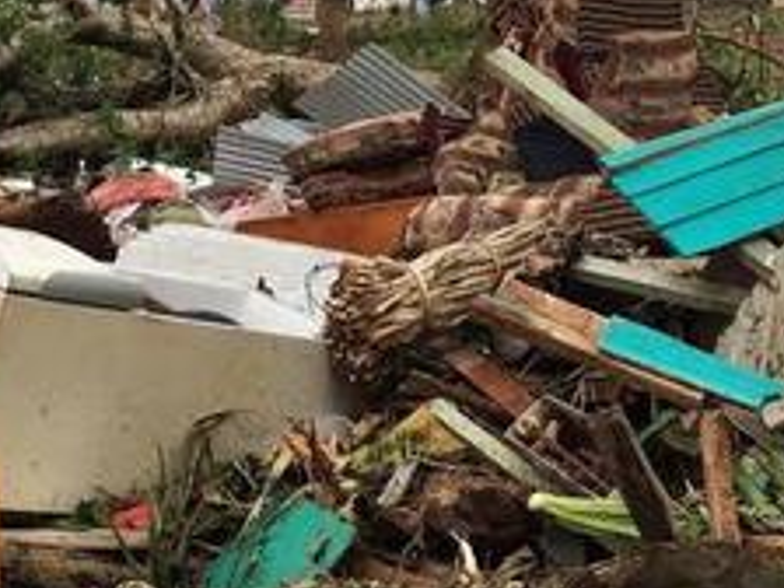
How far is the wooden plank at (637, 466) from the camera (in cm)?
407.4
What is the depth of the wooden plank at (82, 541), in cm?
498.8
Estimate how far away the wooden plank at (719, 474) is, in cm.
447.3
